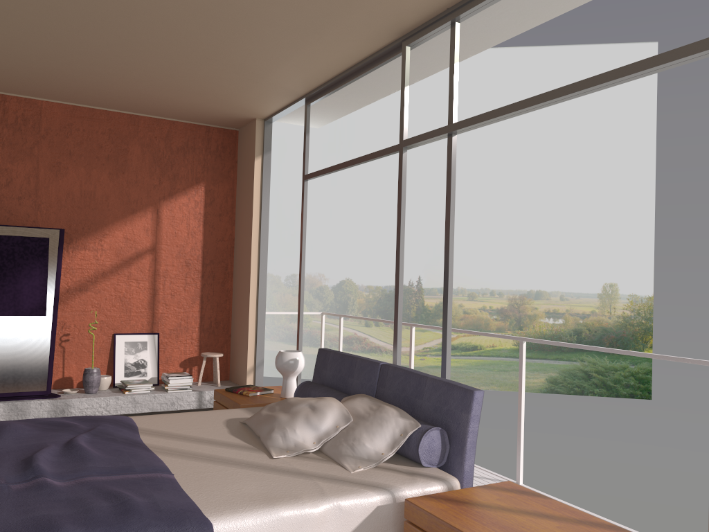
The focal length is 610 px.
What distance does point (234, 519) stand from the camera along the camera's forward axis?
2237 millimetres

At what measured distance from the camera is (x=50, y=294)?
5.73 metres

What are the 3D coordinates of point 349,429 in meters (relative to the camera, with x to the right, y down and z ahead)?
(-0.02, 0.82, 3.07)

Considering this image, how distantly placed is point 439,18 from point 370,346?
20.0 meters

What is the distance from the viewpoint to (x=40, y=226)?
240 inches

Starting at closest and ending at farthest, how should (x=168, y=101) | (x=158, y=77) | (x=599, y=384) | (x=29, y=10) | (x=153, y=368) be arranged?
1. (x=29, y=10)
2. (x=158, y=77)
3. (x=168, y=101)
4. (x=153, y=368)
5. (x=599, y=384)

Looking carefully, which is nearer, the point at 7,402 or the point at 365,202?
the point at 7,402

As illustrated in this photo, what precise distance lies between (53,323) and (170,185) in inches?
74.4

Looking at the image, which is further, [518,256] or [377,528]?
[518,256]

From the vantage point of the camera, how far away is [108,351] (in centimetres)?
638

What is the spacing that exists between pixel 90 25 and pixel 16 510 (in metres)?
3.38

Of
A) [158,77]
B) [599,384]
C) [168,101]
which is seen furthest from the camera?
[599,384]

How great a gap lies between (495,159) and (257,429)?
821 inches

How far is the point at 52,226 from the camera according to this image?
6.14 m

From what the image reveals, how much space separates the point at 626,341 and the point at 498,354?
4.46 meters

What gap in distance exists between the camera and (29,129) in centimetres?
605

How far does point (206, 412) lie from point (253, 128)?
3.67m

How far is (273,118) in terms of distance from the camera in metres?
6.45

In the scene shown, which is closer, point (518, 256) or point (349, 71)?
point (349, 71)

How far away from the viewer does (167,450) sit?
3.03 meters

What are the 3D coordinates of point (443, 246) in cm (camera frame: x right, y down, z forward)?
(333, -74, 2298)

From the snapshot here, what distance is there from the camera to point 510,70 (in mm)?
22775

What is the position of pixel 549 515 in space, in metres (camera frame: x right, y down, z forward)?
(0.74, 0.95, 2.33)
